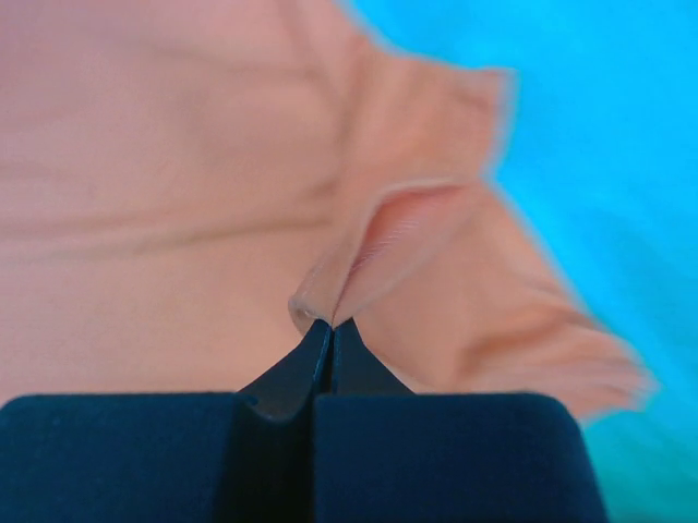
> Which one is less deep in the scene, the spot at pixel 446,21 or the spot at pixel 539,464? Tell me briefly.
The spot at pixel 539,464, by the look of it.
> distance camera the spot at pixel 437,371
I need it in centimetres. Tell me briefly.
Approximately 26.4 centimeters.
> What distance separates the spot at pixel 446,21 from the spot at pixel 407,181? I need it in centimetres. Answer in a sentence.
The distance is about 9.2 centimeters.
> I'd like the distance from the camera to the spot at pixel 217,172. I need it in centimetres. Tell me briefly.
Depth: 24.7 centimeters.
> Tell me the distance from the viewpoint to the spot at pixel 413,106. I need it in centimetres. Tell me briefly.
Approximately 24.0 centimeters.
